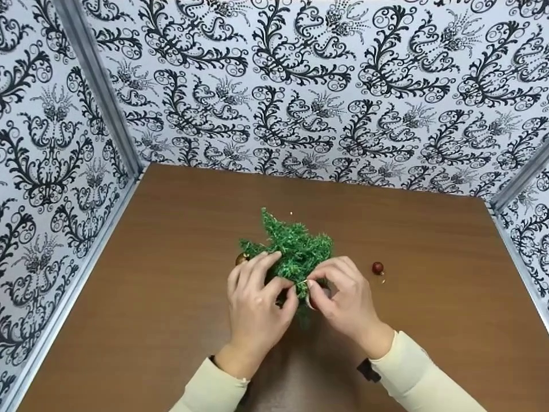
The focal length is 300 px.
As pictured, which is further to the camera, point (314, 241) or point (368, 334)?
point (314, 241)

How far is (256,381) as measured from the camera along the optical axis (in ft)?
1.96

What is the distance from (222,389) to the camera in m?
0.41

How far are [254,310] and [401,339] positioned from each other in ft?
0.75

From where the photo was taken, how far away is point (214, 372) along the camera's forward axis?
0.42 metres

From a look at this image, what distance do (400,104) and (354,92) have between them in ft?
0.40

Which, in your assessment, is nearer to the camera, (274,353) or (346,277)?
(346,277)

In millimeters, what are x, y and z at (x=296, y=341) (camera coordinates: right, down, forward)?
(46, 287, 633)

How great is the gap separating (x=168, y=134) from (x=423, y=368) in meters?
0.82

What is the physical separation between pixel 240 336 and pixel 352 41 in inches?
23.33

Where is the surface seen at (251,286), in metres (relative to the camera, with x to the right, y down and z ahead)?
(-0.032, 0.117, 0.442)

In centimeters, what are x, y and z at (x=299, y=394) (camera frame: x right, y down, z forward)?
(4.9, 36.9, 58.6)

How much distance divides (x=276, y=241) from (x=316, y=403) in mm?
347

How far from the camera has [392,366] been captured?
0.42 m

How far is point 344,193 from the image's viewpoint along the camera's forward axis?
932 millimetres

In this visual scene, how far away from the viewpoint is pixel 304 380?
1.965 feet

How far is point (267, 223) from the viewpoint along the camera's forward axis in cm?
48.9

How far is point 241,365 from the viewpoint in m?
0.42

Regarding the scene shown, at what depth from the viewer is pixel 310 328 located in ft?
2.11

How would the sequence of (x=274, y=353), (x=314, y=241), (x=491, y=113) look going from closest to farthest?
(x=314, y=241)
(x=274, y=353)
(x=491, y=113)

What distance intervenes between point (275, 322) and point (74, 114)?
655mm

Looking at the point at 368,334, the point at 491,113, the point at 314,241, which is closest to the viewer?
the point at 368,334

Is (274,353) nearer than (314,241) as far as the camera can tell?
No
